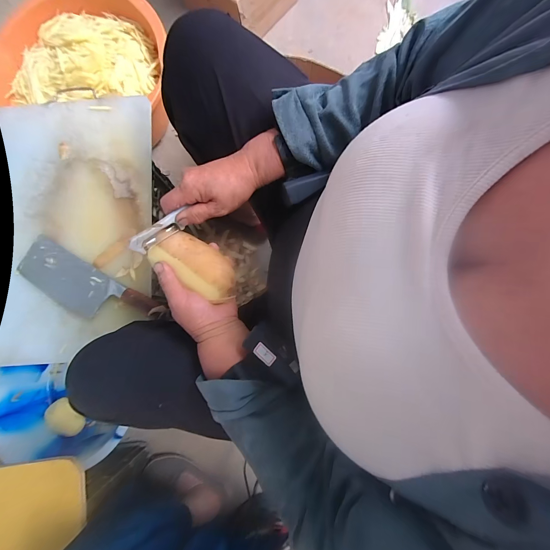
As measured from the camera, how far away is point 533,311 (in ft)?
0.387

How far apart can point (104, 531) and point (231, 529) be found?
23.9 cm

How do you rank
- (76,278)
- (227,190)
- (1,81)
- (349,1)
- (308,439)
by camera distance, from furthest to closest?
(349,1)
(1,81)
(76,278)
(227,190)
(308,439)

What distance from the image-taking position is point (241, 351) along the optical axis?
30.9 centimetres

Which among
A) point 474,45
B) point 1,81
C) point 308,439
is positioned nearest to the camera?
point 474,45

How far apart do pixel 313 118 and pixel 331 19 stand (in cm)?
95.0

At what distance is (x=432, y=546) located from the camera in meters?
0.143

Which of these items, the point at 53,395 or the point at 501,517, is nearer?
the point at 501,517

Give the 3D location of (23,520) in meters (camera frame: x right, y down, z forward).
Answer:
(-0.459, 0.449, 0.510)

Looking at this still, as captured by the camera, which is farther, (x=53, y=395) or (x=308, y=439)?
(x=53, y=395)

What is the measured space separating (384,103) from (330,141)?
0.065 m

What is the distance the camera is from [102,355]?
350mm

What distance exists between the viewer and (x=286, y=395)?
0.277 meters

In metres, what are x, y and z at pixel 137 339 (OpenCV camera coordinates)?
(-0.183, 0.086, 0.367)

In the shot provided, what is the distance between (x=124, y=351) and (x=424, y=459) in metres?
0.344

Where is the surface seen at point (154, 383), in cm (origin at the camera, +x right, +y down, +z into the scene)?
(-14.4, 12.9, 33.0)

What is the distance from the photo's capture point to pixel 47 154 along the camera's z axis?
1.949ft

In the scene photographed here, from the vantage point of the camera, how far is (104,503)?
21.37 inches

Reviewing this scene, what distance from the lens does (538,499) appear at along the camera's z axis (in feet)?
0.318

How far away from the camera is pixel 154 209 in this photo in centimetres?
65.1

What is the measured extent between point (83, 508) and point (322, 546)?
0.523m

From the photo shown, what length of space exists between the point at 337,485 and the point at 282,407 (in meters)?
0.078

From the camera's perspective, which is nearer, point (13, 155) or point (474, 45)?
point (474, 45)
